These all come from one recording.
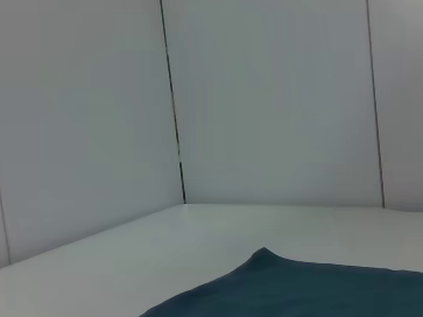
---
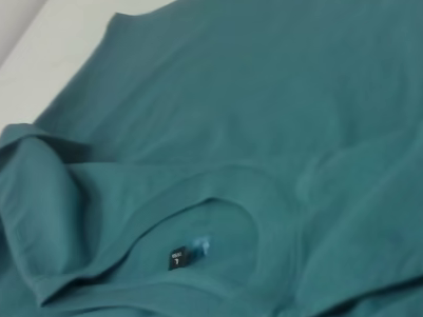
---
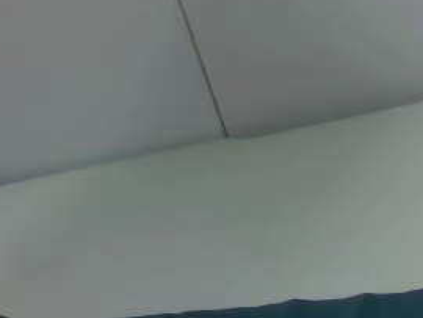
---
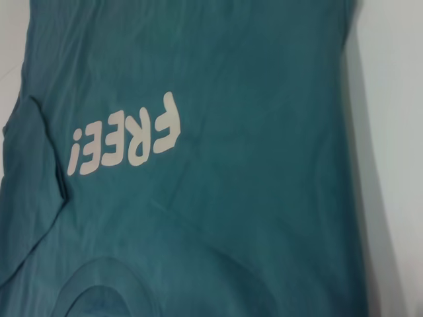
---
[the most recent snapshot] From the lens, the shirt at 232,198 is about 27.2 centimeters away.
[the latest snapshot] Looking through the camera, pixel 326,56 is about 23.9 centimeters away.
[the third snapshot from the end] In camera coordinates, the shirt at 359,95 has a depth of 36.9 centimeters.
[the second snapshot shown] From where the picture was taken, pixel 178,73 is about 54.6 centimeters away.
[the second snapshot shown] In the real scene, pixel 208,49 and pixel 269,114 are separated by 14.0 centimeters, point to point.
